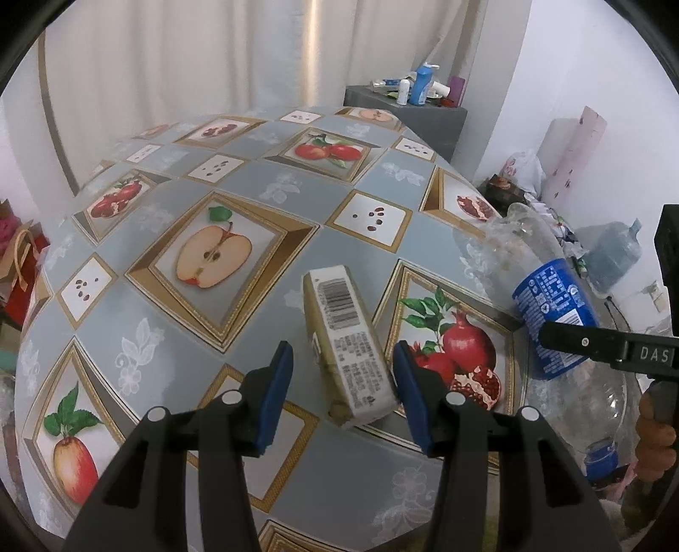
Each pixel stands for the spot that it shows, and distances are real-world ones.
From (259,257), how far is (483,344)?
188mm

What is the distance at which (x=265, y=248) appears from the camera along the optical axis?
0.208 meters

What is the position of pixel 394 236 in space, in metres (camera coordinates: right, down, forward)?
(0.050, -0.047, 0.231)

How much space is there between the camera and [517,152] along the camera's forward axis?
1.137m

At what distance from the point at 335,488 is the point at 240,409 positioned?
0.294ft

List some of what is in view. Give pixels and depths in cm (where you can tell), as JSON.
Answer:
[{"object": "water jug", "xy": [611, 255]}, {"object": "gold carton", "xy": [346, 346], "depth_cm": 11.1}, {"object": "fruit-patterned table", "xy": [263, 204], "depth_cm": 24.0}]

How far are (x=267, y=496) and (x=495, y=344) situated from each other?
0.190m

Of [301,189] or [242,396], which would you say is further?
[301,189]

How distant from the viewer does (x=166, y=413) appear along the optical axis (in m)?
0.064

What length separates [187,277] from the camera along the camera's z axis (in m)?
0.183

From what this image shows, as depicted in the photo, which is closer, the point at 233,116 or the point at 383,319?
the point at 383,319

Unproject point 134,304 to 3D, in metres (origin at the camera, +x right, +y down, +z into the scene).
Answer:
(-0.165, 0.013, 0.163)

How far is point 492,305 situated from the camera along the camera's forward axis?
7.83 inches

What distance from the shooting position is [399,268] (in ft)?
0.687

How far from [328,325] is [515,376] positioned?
157mm

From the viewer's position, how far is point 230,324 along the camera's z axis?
0.166 meters

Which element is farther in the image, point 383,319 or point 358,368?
point 383,319

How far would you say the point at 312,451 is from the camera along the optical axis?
127mm
